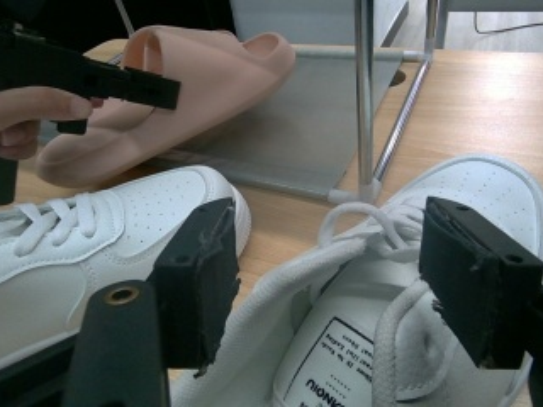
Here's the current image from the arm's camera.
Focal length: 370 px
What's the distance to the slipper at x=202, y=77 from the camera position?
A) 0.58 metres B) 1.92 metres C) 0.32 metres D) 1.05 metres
C
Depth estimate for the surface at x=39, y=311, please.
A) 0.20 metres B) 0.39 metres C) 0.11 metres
A
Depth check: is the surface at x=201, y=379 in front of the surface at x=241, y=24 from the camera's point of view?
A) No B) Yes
B
